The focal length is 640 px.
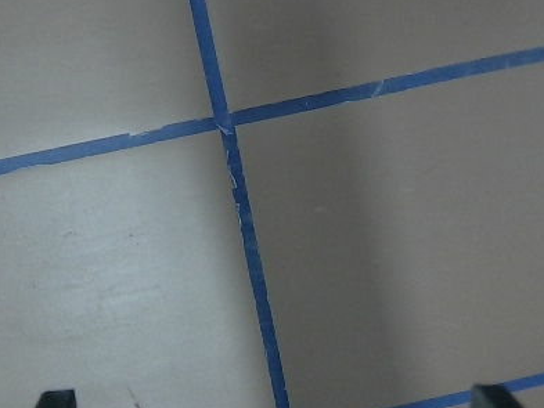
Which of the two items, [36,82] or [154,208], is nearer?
[36,82]

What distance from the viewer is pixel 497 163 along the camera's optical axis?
17.76 inches

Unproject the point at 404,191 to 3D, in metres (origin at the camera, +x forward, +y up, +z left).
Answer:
(0.449, 0.009, -0.090)

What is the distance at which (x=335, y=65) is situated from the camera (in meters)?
0.42

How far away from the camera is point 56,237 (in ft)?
1.40

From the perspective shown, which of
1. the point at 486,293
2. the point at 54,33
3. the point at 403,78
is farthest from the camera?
the point at 486,293

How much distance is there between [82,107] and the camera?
407 mm

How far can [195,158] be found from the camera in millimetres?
425

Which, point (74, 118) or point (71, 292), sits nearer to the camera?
point (74, 118)

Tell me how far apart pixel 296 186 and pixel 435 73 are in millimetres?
117

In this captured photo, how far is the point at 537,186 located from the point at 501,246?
0.160ft

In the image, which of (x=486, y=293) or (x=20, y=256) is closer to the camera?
(x=20, y=256)

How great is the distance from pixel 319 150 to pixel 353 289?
0.10 metres

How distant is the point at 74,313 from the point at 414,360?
0.25 meters

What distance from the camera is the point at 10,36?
15.36 inches

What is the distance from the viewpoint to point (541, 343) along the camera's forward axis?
19.36 inches

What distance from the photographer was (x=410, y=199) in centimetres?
45.1

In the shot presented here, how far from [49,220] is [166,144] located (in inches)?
3.75

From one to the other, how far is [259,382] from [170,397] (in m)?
0.07

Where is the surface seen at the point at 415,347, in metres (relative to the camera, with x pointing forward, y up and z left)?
(0.481, -0.104, -0.103)

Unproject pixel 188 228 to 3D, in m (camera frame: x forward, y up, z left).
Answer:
(0.437, -0.017, 0.057)

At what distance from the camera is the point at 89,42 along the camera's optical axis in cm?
39.7

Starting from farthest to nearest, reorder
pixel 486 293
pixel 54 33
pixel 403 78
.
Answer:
1. pixel 486 293
2. pixel 403 78
3. pixel 54 33
